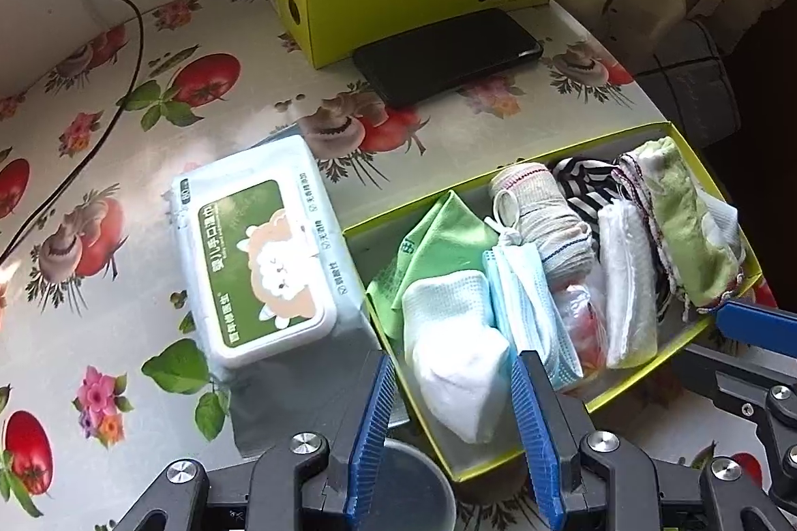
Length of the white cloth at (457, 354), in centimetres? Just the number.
8.7
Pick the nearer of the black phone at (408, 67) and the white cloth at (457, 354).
white cloth
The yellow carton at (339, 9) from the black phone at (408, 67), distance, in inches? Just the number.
3.0
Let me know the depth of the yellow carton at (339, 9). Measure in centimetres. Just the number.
27.6
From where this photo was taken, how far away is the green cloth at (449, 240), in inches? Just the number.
9.6
